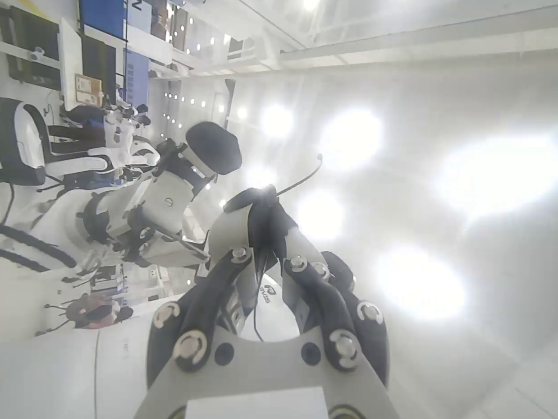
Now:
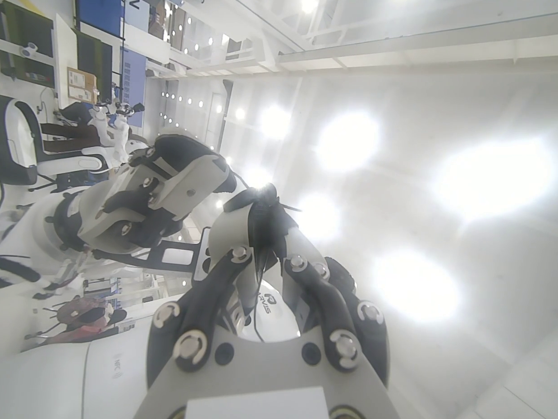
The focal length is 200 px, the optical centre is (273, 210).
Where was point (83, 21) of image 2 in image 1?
[87, 24]
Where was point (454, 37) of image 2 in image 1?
[457, 31]
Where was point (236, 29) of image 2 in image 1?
[238, 28]
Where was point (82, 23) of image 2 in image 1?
[86, 26]
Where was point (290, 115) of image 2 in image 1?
[292, 113]
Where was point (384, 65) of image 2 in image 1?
[387, 61]
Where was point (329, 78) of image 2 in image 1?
[331, 76]
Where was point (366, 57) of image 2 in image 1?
[368, 54]
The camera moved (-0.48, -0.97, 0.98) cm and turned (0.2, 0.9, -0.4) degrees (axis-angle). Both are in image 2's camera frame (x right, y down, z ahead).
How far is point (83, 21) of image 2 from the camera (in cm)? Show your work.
Same point in image 1: (87, 24)
Lens distortion: small
Without the rotation = (87, 24) rotated by (-0.2, -0.9, 0.4) degrees = (83, 21)
Shift in x = 83 - 83 = 0 px, too small to triangulate
Depth by eye: about 343.0 cm
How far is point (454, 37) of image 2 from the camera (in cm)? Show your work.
Same point in image 1: (457, 31)
Lens distortion: small
Without the rotation = (457, 31) rotated by (-0.2, -0.9, 0.4) degrees = (452, 36)
Shift in x = 452 - 454 = -2 px, too small to triangulate
Depth by eye: about 148.5 cm
